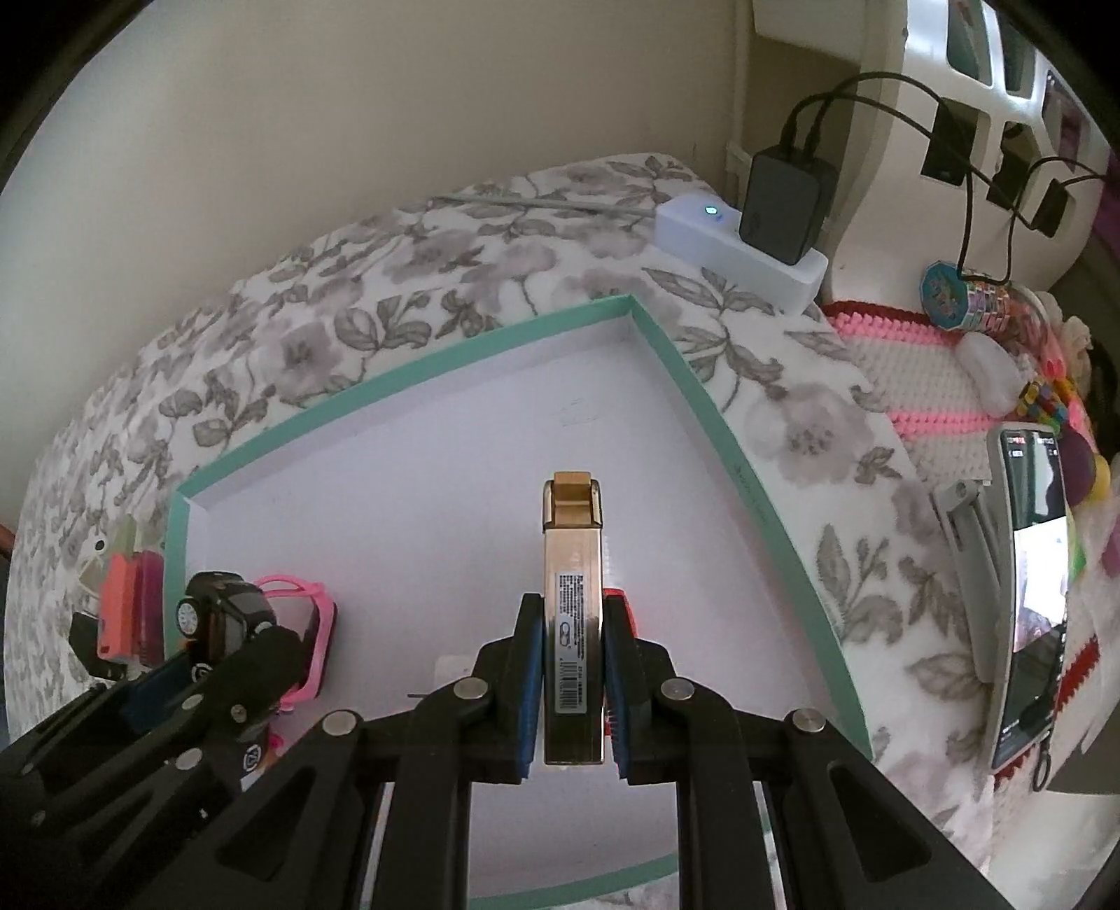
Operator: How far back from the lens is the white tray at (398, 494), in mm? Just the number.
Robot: 189
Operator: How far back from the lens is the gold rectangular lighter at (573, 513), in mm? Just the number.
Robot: 118
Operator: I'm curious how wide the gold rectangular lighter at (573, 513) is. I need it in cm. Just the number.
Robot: 1.4
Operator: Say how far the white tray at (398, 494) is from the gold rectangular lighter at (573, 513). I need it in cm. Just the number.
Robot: 10.7
